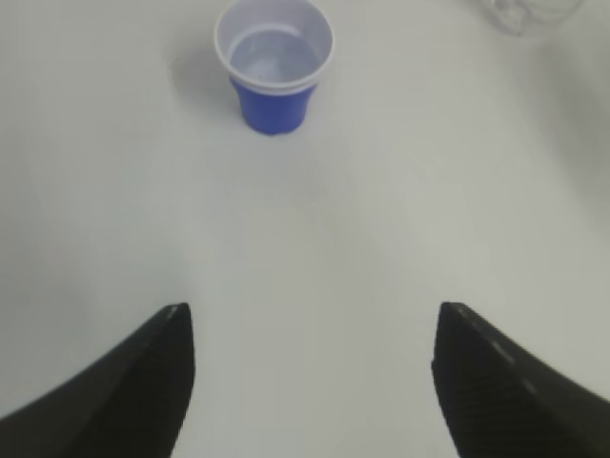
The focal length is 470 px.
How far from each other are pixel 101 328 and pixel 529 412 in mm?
296

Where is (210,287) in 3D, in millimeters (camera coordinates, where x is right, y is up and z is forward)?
(-66, -51, 325)

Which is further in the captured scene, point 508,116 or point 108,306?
point 508,116

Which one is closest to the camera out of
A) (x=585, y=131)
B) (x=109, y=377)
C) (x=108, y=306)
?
(x=109, y=377)

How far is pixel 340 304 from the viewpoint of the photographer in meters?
0.325

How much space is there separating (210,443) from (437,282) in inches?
7.23

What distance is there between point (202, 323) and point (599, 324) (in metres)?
0.275

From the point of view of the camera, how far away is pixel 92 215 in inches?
13.22

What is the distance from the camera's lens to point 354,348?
1.040 ft

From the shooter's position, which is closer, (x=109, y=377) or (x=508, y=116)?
(x=109, y=377)

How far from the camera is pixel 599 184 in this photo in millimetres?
364

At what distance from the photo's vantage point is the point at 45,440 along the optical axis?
6.4 cm

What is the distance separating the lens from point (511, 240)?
0.346 metres

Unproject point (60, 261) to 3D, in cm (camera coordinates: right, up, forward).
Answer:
(-16.8, -3.3, 32.4)

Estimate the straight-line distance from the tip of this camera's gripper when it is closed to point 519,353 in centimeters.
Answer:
4.9

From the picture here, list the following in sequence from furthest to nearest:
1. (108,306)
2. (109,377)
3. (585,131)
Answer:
(585,131) > (108,306) > (109,377)

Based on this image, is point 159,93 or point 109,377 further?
point 159,93

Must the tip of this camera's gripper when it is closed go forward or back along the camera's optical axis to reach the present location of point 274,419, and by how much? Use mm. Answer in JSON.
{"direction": "forward", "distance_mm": 181}

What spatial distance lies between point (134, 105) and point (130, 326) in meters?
0.167

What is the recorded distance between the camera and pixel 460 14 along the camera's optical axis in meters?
0.409

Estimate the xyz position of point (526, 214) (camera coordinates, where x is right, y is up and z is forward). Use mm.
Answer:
(166, -1, 353)

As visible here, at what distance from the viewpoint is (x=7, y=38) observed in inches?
14.83

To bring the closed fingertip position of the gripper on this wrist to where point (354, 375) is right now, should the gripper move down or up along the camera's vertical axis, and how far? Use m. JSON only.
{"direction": "down", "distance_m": 0.076}

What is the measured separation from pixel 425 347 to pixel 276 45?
0.768 ft

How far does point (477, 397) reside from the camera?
3.73 inches

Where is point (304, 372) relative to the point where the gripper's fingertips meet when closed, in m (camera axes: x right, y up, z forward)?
(-0.003, -0.073, 0.190)

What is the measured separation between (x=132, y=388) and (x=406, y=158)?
0.308 m
